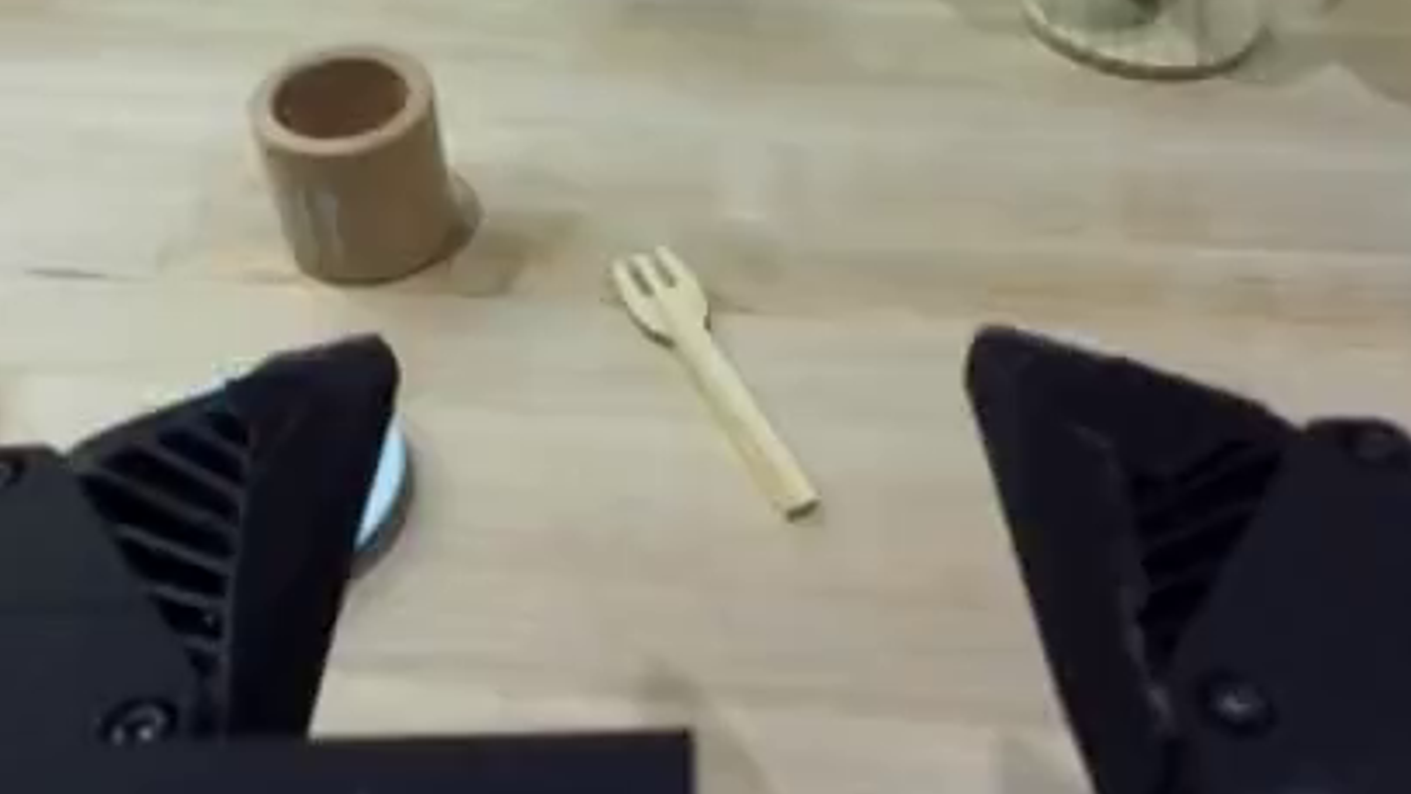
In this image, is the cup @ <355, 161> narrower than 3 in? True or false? true
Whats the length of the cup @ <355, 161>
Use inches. Around 3.1 in, longest side.
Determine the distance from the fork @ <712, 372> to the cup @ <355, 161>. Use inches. ~5.0 in
